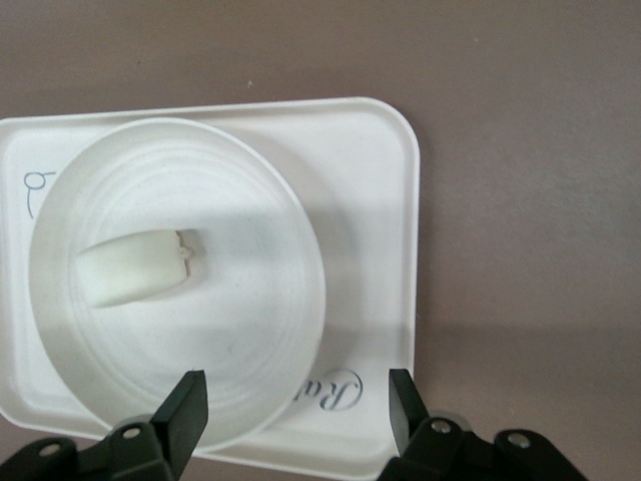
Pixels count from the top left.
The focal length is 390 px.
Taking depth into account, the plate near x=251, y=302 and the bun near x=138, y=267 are 69 mm apart.
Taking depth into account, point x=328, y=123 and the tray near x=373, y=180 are 42 mm apart.
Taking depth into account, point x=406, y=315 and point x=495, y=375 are 60 mm apart.
